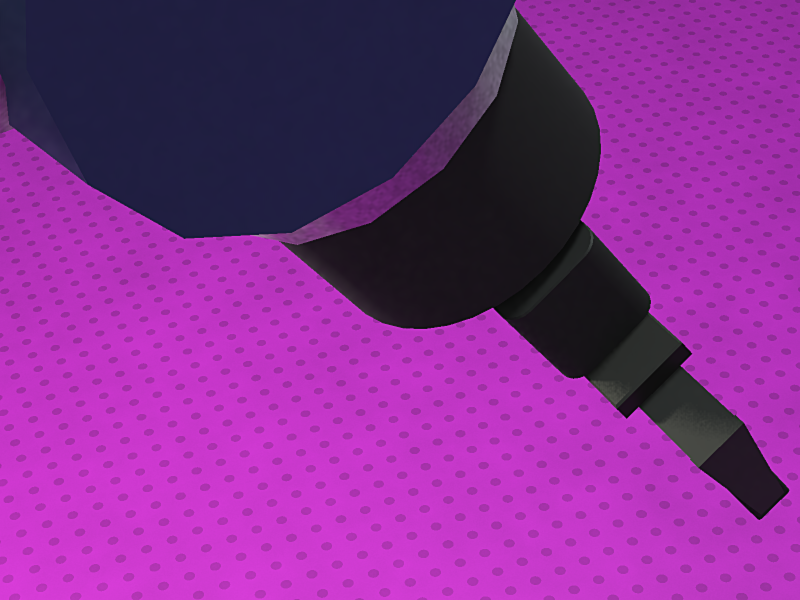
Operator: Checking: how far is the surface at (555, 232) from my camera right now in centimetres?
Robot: 31.9 centimetres.
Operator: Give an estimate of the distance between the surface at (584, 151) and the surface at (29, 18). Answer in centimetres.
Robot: 14.3 centimetres.
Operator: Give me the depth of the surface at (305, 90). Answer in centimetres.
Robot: 24.8 centimetres.
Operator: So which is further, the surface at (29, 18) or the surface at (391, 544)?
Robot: The surface at (391, 544).
